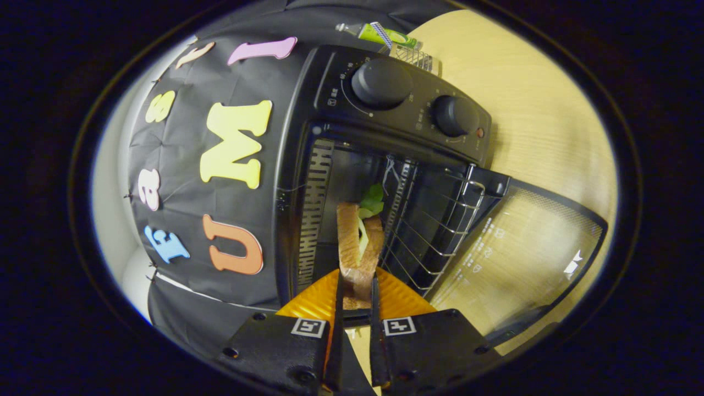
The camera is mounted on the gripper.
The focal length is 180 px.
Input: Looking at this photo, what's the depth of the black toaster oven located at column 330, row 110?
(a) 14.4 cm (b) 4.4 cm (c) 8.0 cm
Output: (c) 8.0 cm
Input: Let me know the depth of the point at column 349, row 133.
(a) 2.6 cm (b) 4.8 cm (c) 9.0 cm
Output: (c) 9.0 cm
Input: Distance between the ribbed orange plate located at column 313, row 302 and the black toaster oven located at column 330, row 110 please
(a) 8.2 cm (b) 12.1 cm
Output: (b) 12.1 cm
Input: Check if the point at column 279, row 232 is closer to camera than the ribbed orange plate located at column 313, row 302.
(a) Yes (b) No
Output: (b) No
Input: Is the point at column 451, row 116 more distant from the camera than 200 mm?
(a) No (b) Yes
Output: (a) No
